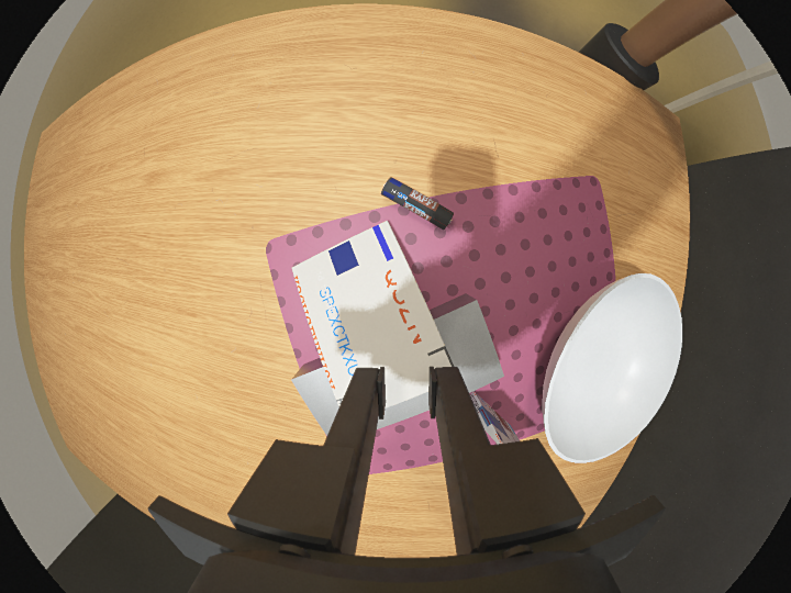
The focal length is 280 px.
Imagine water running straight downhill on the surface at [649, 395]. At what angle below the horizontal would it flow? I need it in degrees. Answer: 64
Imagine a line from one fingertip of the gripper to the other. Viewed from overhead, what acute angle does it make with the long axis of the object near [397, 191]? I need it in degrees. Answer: 31
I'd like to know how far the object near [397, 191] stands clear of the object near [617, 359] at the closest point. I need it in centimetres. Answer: 10.7
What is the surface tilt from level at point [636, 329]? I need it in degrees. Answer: 39
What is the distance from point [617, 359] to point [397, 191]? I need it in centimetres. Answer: 25.4
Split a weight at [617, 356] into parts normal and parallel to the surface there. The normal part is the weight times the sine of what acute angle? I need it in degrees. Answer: 86
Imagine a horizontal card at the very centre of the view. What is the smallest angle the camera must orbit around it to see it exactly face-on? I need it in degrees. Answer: 9
